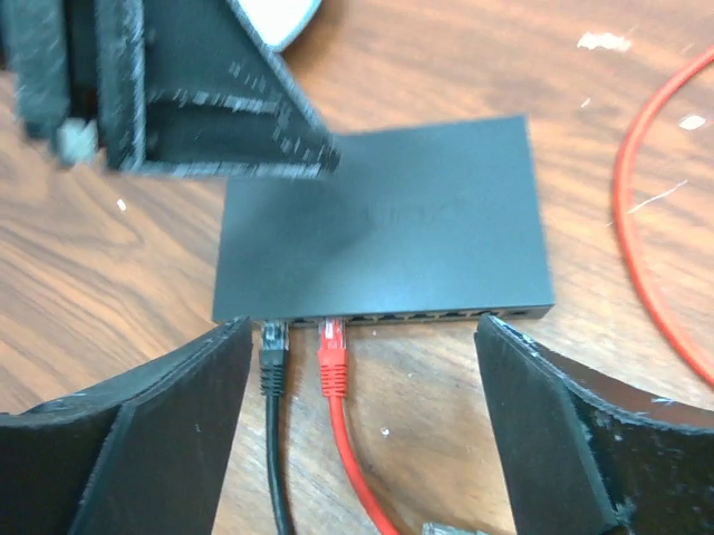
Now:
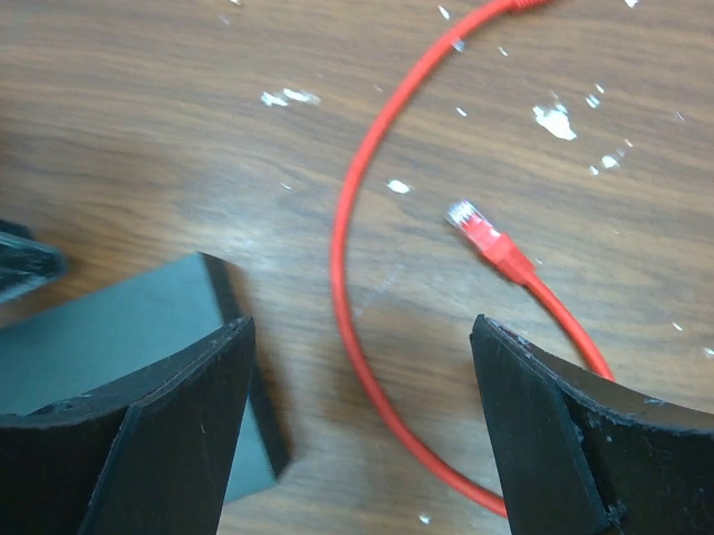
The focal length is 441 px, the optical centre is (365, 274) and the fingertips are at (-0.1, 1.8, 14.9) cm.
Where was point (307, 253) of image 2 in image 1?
[593, 155]
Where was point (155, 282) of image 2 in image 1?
[472, 133]
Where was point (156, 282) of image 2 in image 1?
[473, 133]
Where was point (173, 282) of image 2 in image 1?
[487, 138]
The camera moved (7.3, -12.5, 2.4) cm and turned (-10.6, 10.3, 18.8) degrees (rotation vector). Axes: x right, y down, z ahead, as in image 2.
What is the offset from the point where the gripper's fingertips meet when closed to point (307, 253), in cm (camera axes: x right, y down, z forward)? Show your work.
In image 1: (593, 155)
Lens distortion: small
Without the rotation = (593, 155) rotated by (10.6, -10.3, -18.8) degrees = (452, 17)
Disparity in y = 17 - 253 = -236 px
Pixels from centre = 17 - 274 = -257 px
Depth = (focal length * move down - pixels from centre * move ahead) / disparity = (441 * (-12.5) - (-257) * 2.4) / (-236) = (-5512.5 - (-616.8)) / (-236) = -4895.7 / (-236) = 20.7 cm
Right of the camera = (x - centre x) * depth / focal length = (307 - 365) * 20.7 / 441 = -2.7 cm
Down from the camera = (y - centre y) * depth / focal length = (253 - 274) * 20.7 / 441 = -1.0 cm
Offset = (right, down, depth) - fingertips = (-2.7, -1.0, 20.7) - (-0.1, 1.8, 14.9) = (-2.6, -2.8, 5.8) cm
If I closed now, would that point be between the fingertips? no
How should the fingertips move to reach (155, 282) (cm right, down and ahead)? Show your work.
In image 1: (472, 133)
Lens distortion: small
Without the rotation = (472, 133) rotated by (10.6, -10.3, -18.8) degrees = (330, 25)
Disparity in y = 25 - 282 = -257 px
Pixels from centre = 25 - 274 = -249 px
Depth = (focal length * move down - pixels from centre * move ahead) / disparity = (441 * (-12.5) - (-249) * 2.4) / (-257) = (-5512.5 - (-597.6)) / (-257) = -4914.9 / (-257) = 19.1 cm
Right of the camera = (x - centre x) * depth / focal length = (155 - 365) * 19.1 / 441 = -9.1 cm
Down from the camera = (y - centre y) * depth / focal length = (282 - 274) * 19.1 / 441 = 0.3 cm
Offset = (right, down, depth) - fingertips = (-9.1, 0.3, 19.1) - (-0.1, 1.8, 14.9) = (-9.0, -1.5, 4.2) cm
If I closed now, would that point be between the fingertips? no
